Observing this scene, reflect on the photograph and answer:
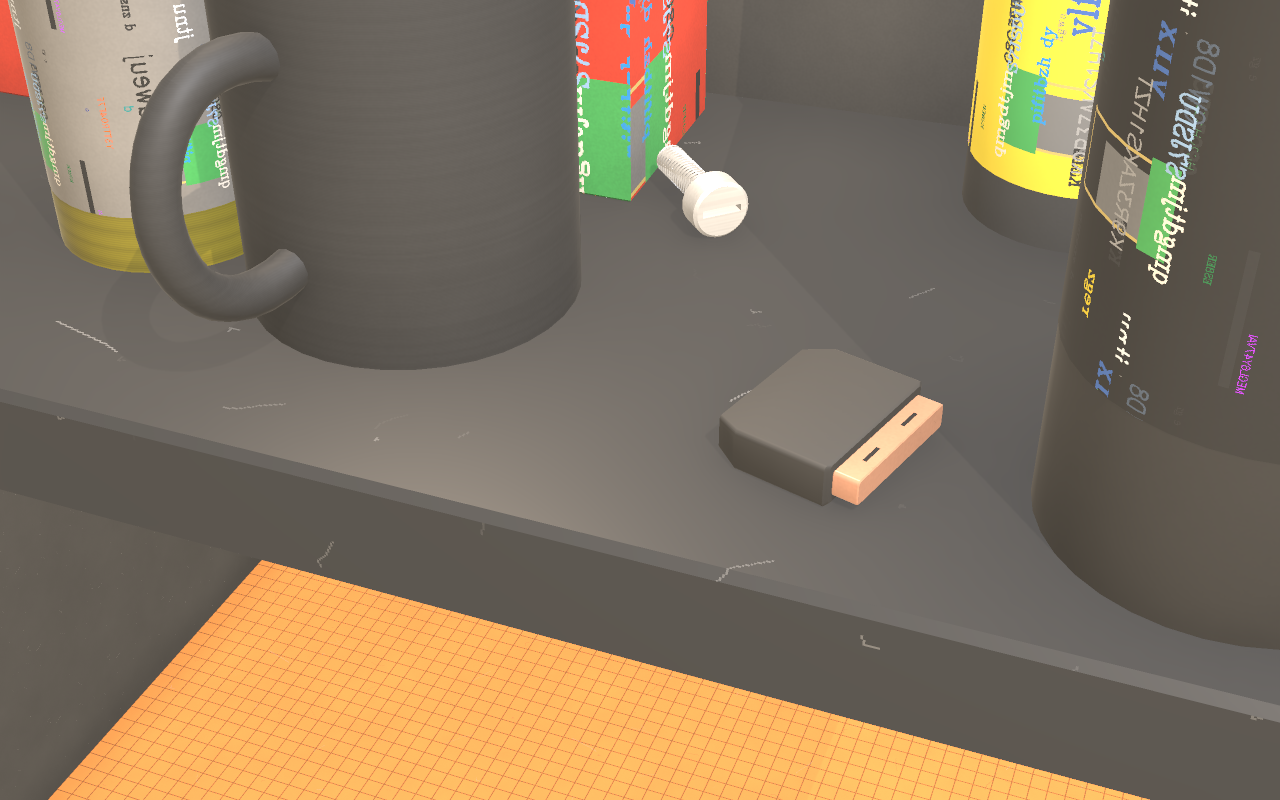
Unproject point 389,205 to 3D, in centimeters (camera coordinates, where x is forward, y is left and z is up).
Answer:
(34.9, 5.2, 4.0)

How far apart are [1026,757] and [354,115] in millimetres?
181

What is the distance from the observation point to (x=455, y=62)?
0.335 metres

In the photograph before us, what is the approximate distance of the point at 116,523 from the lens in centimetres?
123.6

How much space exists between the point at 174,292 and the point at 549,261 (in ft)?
0.276

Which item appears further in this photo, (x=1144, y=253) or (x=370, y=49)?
(x=370, y=49)

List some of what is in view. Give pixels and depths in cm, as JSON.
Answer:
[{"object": "bolt", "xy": [704, 193], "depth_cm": 41.3}]

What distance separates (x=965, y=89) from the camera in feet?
1.536

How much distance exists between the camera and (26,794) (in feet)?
3.939

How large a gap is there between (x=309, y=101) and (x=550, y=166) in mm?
55

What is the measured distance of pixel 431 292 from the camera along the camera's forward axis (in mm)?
362

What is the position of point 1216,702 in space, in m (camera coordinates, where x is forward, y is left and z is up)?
(0.289, -0.099, -0.052)

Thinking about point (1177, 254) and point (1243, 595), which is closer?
point (1177, 254)

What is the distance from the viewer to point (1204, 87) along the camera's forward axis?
0.253 meters

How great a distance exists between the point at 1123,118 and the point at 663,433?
0.398 feet

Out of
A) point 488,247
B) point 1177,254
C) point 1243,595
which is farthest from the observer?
point 488,247

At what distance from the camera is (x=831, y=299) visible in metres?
0.397

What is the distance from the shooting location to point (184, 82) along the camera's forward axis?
1.050ft
